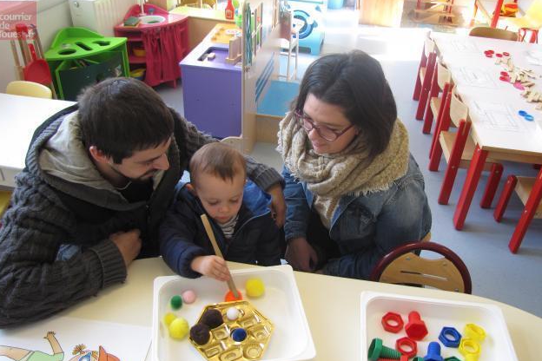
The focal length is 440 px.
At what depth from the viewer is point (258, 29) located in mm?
2558

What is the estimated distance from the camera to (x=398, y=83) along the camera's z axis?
12.6 feet

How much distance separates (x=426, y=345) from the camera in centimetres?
89

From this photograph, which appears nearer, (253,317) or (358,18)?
(253,317)

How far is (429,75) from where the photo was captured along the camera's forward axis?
3.18 m

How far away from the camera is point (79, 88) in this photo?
2.70 meters

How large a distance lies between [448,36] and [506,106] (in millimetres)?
1131

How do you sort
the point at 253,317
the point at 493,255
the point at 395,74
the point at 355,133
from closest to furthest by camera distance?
the point at 253,317, the point at 355,133, the point at 493,255, the point at 395,74

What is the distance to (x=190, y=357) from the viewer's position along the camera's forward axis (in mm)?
834

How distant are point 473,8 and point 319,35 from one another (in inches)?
95.6

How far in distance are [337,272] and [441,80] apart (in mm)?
1705

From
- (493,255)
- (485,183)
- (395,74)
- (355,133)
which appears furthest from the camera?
(395,74)

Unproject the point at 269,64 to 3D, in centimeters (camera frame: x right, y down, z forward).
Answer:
(-1, -81, 308)

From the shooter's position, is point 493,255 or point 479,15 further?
point 479,15

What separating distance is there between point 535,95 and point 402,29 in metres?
3.04

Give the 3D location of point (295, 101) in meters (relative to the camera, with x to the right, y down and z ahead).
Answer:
(0.07, -0.21, 1.19)

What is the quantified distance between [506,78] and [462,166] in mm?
630

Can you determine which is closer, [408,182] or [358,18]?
[408,182]

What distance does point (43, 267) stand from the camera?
881 mm

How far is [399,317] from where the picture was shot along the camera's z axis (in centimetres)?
93

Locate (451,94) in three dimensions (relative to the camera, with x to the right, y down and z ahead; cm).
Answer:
(101, -48, 246)

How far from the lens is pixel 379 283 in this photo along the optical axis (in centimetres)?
102

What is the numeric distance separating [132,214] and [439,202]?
6.29ft
